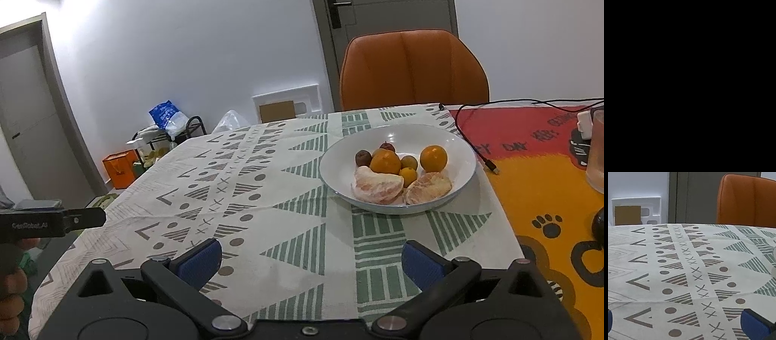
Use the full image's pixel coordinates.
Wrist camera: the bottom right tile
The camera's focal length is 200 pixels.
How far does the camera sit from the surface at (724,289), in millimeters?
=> 359 millimeters, roughly.
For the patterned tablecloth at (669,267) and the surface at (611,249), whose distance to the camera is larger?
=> The surface at (611,249) is more distant.
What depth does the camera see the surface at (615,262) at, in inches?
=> That's 16.2 inches.
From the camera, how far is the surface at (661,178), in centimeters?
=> 164.6 centimeters from the camera.
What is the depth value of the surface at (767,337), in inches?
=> Depth: 3.1 inches.
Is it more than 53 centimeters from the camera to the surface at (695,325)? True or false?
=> false
